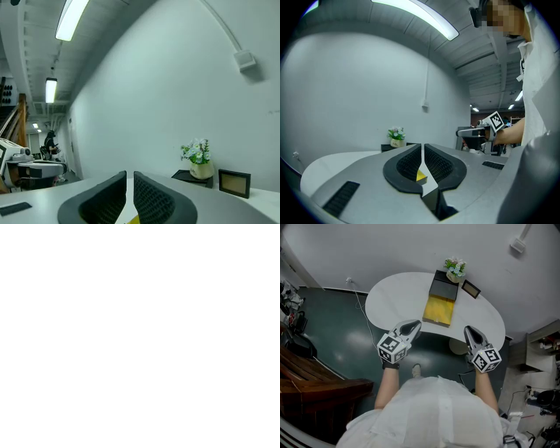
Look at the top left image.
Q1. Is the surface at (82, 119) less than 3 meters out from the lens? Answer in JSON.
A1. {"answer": true}

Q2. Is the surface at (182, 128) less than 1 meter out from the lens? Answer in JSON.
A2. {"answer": true}

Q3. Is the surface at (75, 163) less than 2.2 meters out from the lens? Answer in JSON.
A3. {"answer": false}

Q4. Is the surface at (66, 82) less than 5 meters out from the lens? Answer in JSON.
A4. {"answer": true}

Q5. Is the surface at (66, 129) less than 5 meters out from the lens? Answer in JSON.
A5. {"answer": true}

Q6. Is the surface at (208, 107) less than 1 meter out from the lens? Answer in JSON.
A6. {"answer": true}

